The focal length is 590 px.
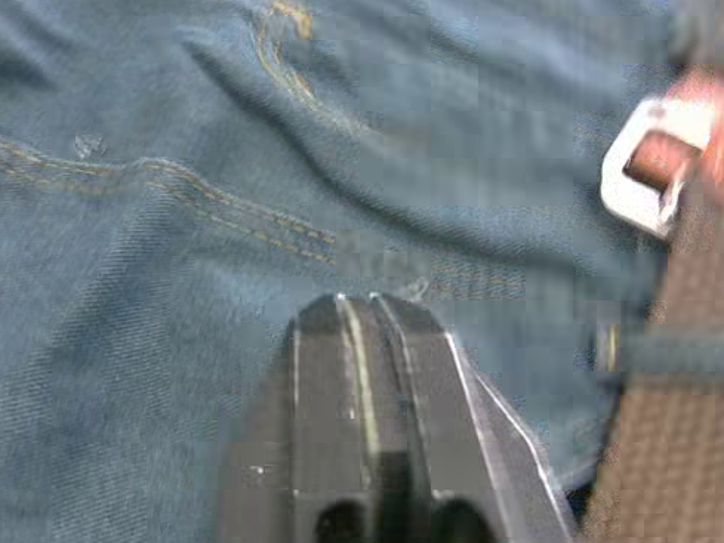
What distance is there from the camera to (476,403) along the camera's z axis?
6.5cm

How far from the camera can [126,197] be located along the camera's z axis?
0.15 metres

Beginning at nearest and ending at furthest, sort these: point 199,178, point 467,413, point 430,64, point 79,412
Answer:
1. point 467,413
2. point 79,412
3. point 199,178
4. point 430,64

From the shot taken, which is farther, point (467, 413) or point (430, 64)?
point (430, 64)

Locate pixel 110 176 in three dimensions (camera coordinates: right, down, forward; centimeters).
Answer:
(-6.7, -2.5, 15.2)

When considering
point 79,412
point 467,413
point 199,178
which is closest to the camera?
point 467,413

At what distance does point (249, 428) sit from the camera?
0.212ft

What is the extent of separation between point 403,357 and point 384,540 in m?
0.02

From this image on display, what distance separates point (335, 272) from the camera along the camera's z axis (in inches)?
5.99

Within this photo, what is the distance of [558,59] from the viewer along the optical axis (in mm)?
216

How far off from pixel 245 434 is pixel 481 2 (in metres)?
0.21

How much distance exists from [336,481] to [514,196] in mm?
133

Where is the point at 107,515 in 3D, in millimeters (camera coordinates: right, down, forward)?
(-50, 48, 112)

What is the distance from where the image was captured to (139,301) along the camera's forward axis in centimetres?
13.5

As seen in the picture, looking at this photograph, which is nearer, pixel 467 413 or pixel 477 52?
pixel 467 413

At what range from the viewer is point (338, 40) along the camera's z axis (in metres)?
0.20

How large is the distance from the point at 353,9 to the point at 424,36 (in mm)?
27

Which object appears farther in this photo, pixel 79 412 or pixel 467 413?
pixel 79 412

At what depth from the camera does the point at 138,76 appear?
170mm

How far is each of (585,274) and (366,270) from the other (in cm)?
5.9

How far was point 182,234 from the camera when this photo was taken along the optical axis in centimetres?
14.6

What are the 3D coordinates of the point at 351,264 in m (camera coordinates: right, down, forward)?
(-0.003, -0.002, 0.155)
